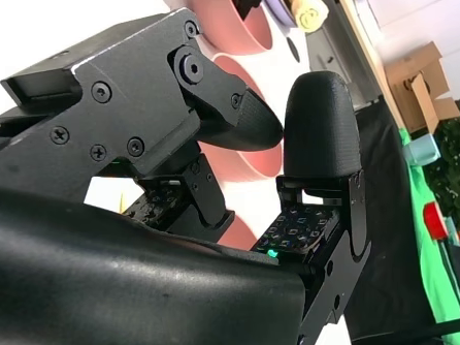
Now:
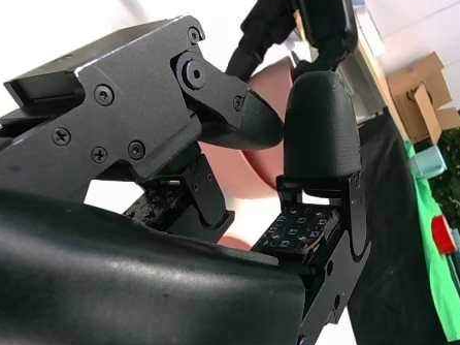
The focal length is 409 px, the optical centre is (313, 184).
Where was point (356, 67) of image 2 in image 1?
[353, 55]
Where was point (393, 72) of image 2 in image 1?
[391, 61]
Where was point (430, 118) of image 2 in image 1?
[427, 107]
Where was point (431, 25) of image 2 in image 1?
[430, 14]
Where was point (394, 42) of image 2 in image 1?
[392, 31]
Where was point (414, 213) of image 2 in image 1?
[407, 199]
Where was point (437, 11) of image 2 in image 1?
[436, 1]
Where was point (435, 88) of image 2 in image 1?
[433, 78]
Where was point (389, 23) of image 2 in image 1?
[387, 12]
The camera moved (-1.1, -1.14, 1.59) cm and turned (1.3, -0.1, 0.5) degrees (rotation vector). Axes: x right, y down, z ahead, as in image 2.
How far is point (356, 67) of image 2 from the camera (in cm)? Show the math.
Match in image 1: (353, 55)
Lens distortion: small
With the camera's turn undone = (353, 55) rotated by (-1.3, 0.1, -0.5) degrees = (352, 65)
Shift in x = 352 − 356 = -4 px, too small to triangulate
Depth by eye ≈ 201.3 cm
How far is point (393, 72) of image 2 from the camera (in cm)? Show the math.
Match in image 1: (391, 61)
Lens distortion: small
With the camera's turn undone = (391, 61) rotated by (-1.3, 0.1, -0.5) degrees = (390, 70)
Shift in x = 390 − 393 = -3 px, too small to triangulate
Depth by eye ≈ 234.7 cm
